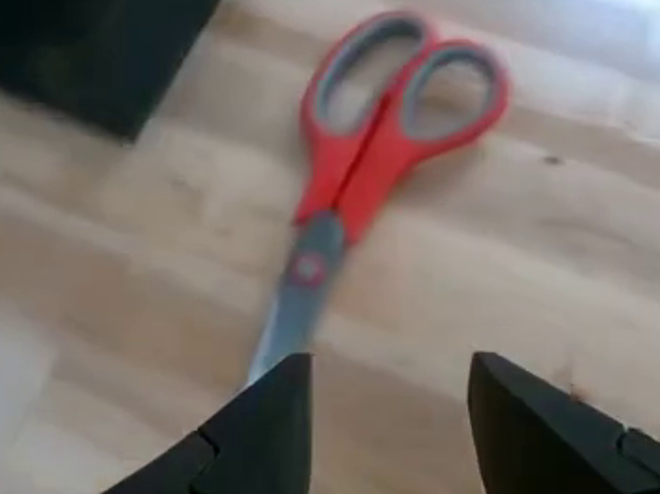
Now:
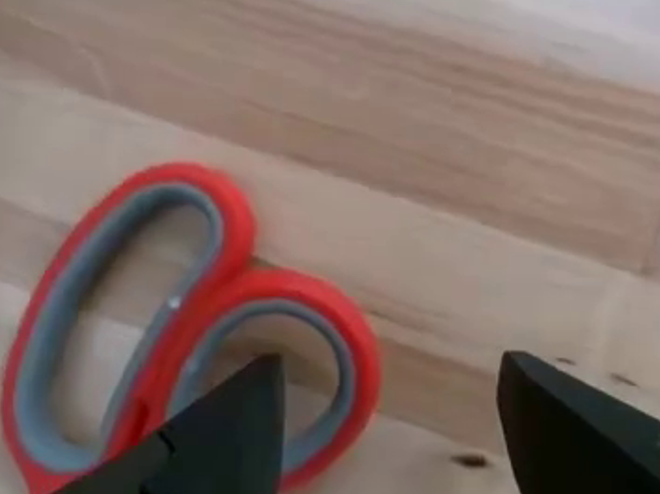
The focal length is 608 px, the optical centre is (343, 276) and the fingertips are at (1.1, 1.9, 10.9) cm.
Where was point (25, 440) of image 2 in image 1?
[314, 119]
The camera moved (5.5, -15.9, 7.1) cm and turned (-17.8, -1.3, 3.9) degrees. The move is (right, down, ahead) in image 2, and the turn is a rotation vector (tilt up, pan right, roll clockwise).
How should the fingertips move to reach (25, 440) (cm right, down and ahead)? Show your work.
Match in image 1: (314, 119)
Lens distortion: small
Corrected for the turn = (314, 119) rotated by (17.8, 1.3, -3.9) degrees = (306, -105)
Disparity in y = -105 − 440 = -545 px
Pixels from centre = -105 − 276 = -381 px
Depth = (focal length × move down − pixels from centre × move ahead) ÷ disparity = (608 × (-15.9) − (-381) × 7.1) ÷ (-545) = (-9667.2 − (-2705.1)) ÷ (-545) = -6962.1 ÷ (-545) = 12.8 cm
Right of the camera = (x − centre x) × depth ÷ focal length = (25 − 343) × 12.8 ÷ 608 = -6.7 cm
Down from the camera = (y − centre y) × depth ÷ focal length = (440 − 276) × 12.8 ÷ 608 = 3.5 cm
Offset = (right, down, depth) − fingertips = (-6.7, 3.5, 12.8) − (1.1, 1.9, 10.9) = (-7.8, 1.6, 1.9) cm
Between the fingers? no
